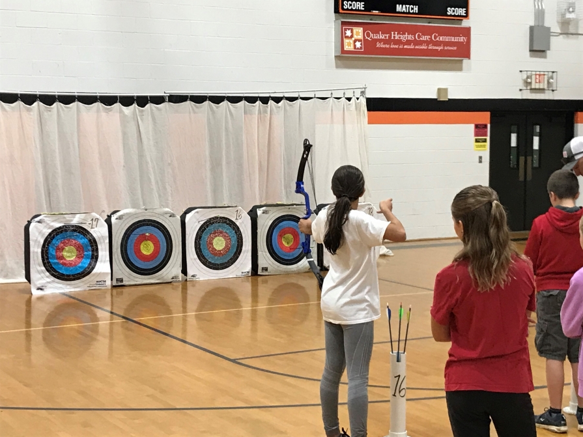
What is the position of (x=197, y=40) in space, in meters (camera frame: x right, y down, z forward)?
(-1.18, -2.24, 9.62)

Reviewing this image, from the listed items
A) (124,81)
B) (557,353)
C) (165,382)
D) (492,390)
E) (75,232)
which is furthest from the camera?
(124,81)

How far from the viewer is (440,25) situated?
1109 centimetres

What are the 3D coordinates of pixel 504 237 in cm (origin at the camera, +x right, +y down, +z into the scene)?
(61, 5, 218)

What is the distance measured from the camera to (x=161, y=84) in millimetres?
9438

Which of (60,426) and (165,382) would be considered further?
(165,382)

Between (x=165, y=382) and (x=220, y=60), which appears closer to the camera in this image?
(x=165, y=382)

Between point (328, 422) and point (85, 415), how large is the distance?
1382 millimetres

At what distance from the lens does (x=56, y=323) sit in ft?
20.4

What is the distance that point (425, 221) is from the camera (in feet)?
37.0

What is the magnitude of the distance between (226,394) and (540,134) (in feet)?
30.3

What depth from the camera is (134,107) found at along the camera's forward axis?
875 cm

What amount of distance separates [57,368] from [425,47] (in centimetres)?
783

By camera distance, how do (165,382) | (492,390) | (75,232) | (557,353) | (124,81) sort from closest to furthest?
(492,390)
(557,353)
(165,382)
(75,232)
(124,81)

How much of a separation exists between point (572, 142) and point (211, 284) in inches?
199

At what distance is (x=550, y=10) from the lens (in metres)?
11.9

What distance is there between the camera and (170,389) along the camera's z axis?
437 cm

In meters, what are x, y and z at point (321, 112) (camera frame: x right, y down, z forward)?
(0.37, -1.33, 9.55)

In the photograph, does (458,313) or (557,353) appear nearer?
(458,313)

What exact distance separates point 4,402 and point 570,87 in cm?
1056

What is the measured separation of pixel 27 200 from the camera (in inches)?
328

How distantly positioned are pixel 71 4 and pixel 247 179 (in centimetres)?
287

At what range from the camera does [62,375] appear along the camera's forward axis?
4.67 m
